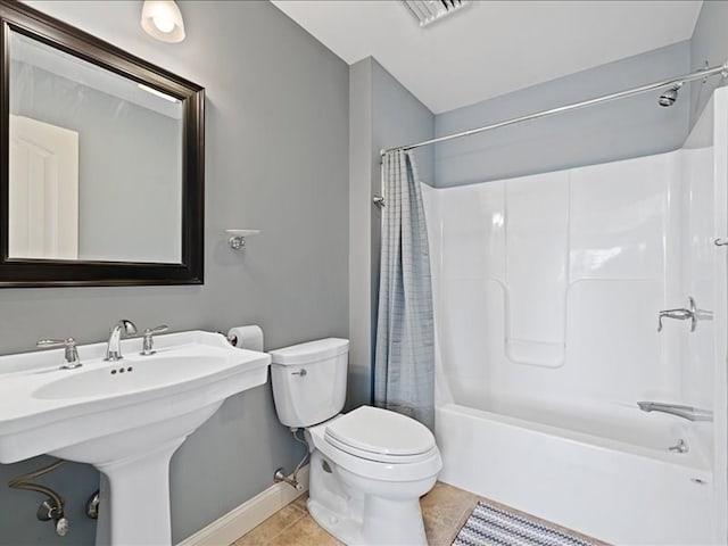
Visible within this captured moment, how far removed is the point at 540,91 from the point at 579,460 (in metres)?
2.15

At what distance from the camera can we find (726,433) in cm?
116

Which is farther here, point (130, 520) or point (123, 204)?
point (123, 204)

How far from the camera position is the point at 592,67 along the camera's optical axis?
2.22m

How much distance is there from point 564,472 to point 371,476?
0.93 metres

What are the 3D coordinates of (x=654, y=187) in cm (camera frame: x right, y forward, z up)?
(154, 197, 45)

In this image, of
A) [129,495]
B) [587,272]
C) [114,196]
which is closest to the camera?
[129,495]

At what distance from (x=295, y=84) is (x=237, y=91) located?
0.37 meters

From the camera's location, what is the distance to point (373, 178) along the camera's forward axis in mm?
2104

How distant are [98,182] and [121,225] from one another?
145 millimetres

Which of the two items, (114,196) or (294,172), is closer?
(114,196)

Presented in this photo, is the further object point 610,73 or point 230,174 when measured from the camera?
point 610,73

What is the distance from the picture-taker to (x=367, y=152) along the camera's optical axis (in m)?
2.10

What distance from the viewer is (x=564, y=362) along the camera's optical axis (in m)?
2.19

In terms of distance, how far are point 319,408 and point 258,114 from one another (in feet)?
4.44

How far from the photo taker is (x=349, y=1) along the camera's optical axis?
1703mm

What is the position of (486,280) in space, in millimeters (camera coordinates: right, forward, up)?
(814, 2477, -49)

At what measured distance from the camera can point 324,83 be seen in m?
2.01

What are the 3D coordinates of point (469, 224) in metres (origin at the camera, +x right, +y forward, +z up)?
(0.72, 2.55, 0.33)

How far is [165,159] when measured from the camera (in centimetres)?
134

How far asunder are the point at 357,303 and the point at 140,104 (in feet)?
4.44

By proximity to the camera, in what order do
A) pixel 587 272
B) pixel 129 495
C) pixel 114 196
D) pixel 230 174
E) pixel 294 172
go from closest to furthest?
pixel 129 495
pixel 114 196
pixel 230 174
pixel 294 172
pixel 587 272

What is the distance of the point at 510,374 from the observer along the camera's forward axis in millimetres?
2365
